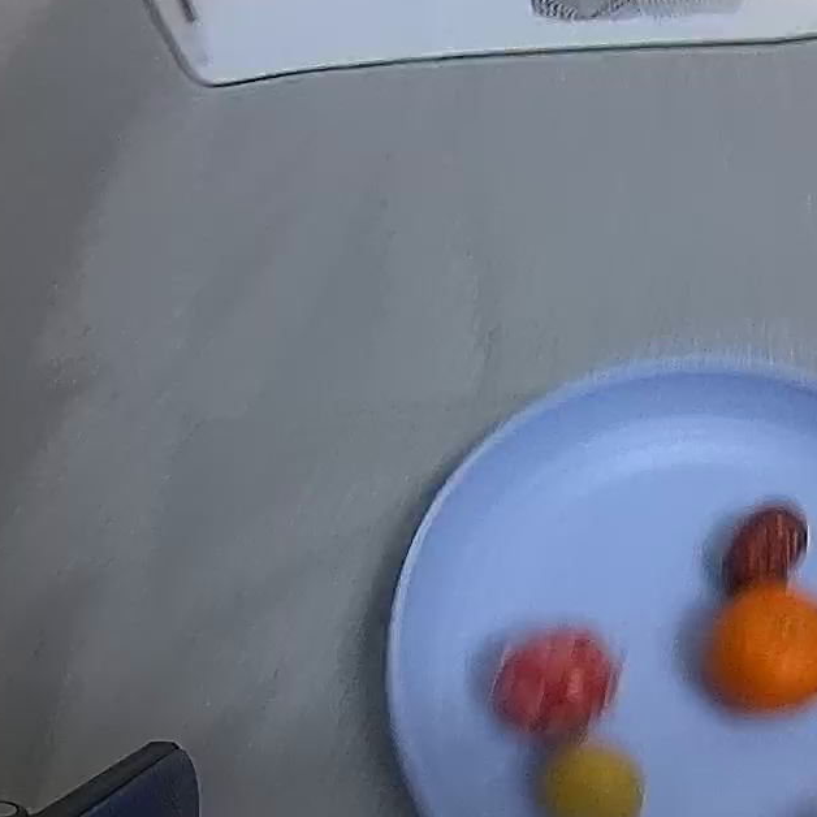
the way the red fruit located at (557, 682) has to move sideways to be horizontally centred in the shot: left.
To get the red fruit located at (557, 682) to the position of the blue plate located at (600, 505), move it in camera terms 0.6 in right, 1.8 in up and 1.8 in forward.
